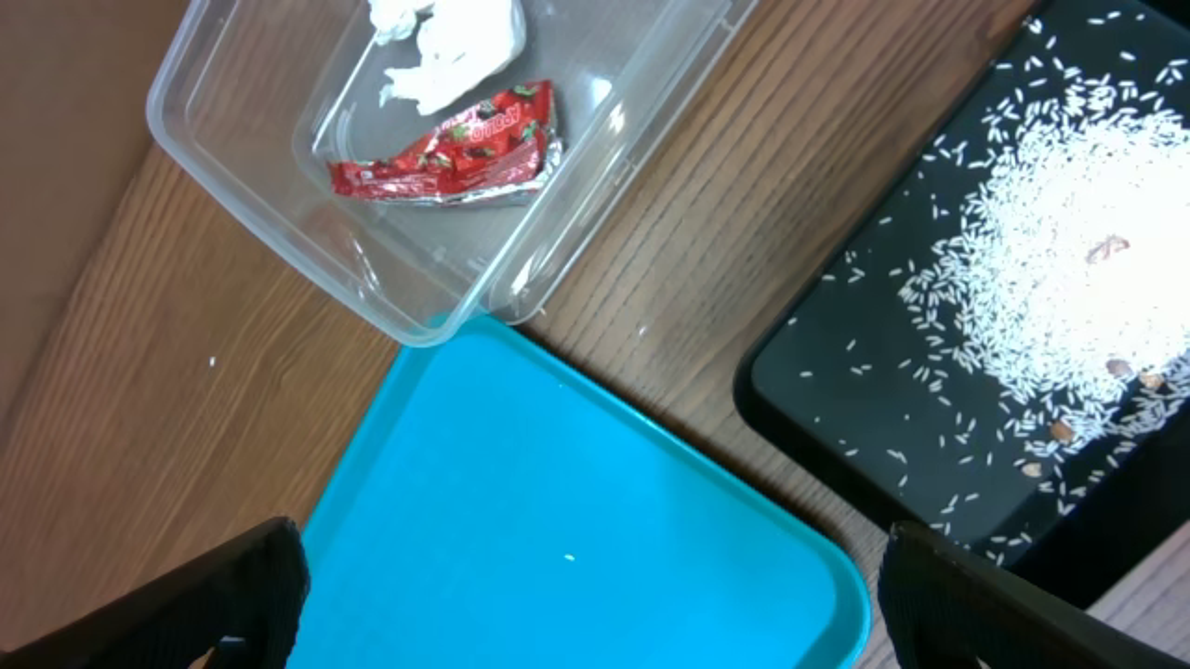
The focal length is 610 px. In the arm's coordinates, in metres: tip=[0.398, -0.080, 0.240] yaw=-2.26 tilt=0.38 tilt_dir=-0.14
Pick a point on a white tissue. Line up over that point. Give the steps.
White tissue: pixel (473, 30)
Spot straight below the gripper: (683, 349)
Error right in the image ≈ -0.108 m
Error up in the image ≈ 0.165 m
Image right, in the arm's axes = (cos(yaw), sin(yaw)) = (cos(-2.26), sin(-2.26)) = (-0.636, -0.772)
Image up, in the arm's axes = (-sin(yaw), cos(yaw)) = (0.772, -0.636)
Move = error right × image right + error up × image up = -0.108 × (-0.636, -0.772) + 0.165 × (0.772, -0.636) = (0.196, -0.022) m
Target = tip + move = (0.398, -0.080) + (0.196, -0.022) = (0.594, -0.102) m
Length of the move = √(0.196² + (-0.022)²) = 0.197 m
Lined up before the move (within 0.02 m)? 0.197 ≥ 0.02, so no
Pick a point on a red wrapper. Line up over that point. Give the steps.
Red wrapper: pixel (486, 158)
Spot straight below the gripper: (683, 349)
Error right in the image ≈ -0.106 m
Error up in the image ≈ 0.103 m
Image right, in the arm's axes = (cos(yaw), sin(yaw)) = (cos(-2.26), sin(-2.26)) = (-0.636, -0.772)
Image up, in the arm's axes = (-sin(yaw), cos(yaw)) = (0.772, -0.636)
Move = error right × image right + error up × image up = -0.106 × (-0.636, -0.772) + 0.103 × (0.772, -0.636) = (0.147, 0.016) m
Target = tip + move = (0.398, -0.080) + (0.147, 0.016) = (0.545, -0.064) m
Length of the move = √(0.147² + 0.016²) = 0.148 m
Lined up before the move (within 0.02 m)? 0.148 ≥ 0.02, so no
